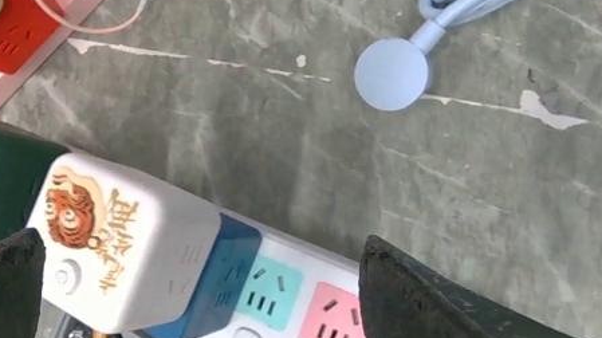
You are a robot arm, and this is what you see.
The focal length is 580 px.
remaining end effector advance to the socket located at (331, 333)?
4.4 cm
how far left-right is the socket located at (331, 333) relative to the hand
Right by 6.0 cm
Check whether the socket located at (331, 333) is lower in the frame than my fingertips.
Yes
